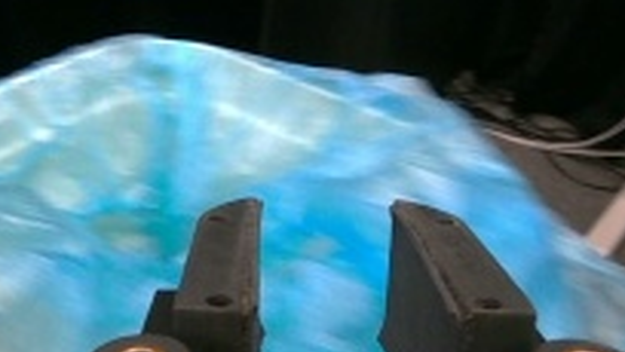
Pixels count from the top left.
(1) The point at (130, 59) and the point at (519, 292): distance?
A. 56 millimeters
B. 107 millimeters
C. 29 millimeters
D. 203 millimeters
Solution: D
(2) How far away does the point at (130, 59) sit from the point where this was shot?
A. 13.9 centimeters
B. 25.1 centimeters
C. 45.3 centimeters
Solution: B
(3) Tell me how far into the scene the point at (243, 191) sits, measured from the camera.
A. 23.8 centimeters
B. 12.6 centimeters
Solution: A
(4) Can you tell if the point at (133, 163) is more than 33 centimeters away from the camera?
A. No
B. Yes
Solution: A
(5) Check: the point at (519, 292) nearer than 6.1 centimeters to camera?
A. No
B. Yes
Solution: A
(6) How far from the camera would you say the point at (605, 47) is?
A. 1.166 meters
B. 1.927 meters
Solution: B
